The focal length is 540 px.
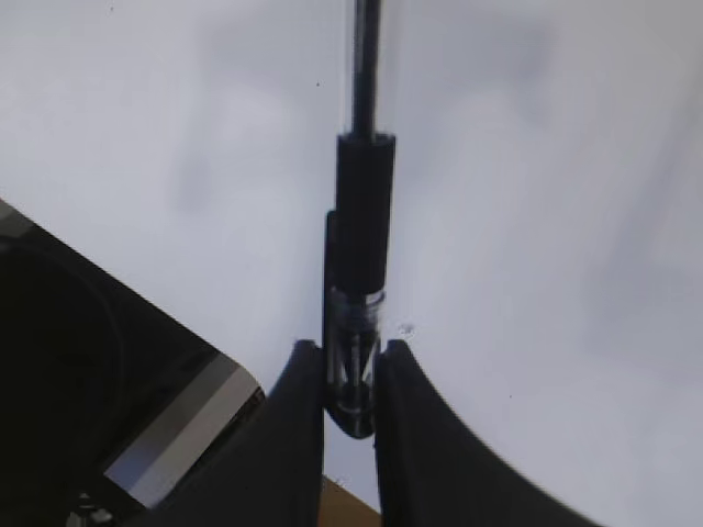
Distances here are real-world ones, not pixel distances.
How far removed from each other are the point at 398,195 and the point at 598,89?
0.110 m

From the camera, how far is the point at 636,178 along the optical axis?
273 mm

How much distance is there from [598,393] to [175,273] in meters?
0.237

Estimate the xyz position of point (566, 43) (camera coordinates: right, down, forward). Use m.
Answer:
(0.103, -0.096, 0.263)

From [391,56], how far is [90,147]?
15.9 cm

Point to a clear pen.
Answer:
(363, 220)

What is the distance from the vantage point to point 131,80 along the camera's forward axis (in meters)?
0.270

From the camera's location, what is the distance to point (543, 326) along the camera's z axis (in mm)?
289

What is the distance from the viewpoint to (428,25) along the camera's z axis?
262 millimetres

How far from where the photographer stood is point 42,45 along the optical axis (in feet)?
0.880

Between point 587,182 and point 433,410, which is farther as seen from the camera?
point 587,182

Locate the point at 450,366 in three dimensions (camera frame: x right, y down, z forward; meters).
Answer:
(0.053, 0.067, 0.294)

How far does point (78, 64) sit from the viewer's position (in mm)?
270

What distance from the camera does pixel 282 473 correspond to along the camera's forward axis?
7.0 cm

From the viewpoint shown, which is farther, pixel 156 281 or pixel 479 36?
pixel 156 281

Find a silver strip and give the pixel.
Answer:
(185, 427)

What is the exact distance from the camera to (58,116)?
27.5 cm

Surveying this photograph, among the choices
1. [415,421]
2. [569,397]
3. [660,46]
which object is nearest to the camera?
[415,421]

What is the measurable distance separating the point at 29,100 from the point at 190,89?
82 millimetres
